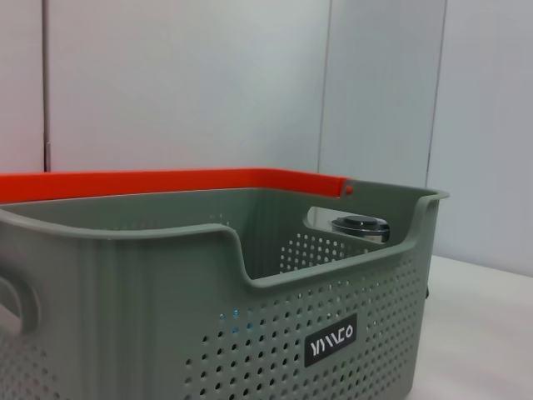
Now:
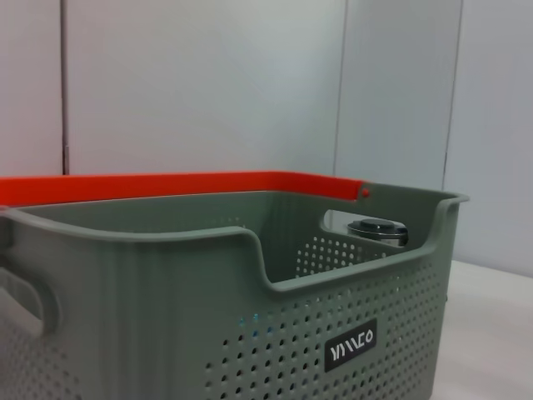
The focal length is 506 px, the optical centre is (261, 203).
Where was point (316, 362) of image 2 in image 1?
[295, 358]
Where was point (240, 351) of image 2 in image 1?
[219, 347]
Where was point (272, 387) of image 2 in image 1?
[252, 382]
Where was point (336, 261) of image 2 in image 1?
[319, 257]
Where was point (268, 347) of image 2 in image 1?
[248, 343]
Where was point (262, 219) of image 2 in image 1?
[246, 216]
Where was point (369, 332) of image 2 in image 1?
[349, 327]
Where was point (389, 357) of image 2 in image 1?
[369, 351]
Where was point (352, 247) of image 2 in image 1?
[335, 243]
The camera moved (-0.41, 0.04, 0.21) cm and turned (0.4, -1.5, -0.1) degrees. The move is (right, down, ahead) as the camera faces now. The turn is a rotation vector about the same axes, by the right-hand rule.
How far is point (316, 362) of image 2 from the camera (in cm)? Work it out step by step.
Same point in image 1: (295, 358)
Lens distortion: small
Without the rotation = (295, 358) rotated by (-0.4, 1.5, 0.1) degrees = (308, 362)
Shift in x = 308 - 316 = -8 px, too small to triangulate
Estimated depth ~ 32.7 cm
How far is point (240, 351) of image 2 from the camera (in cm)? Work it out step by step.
Same point in image 1: (219, 347)
Lens distortion: small
Without the rotation = (219, 347) rotated by (-0.4, 1.5, 0.1) degrees = (232, 350)
Shift in x = 232 - 240 = -8 px, too small to triangulate
Estimated depth ~ 28.2 cm
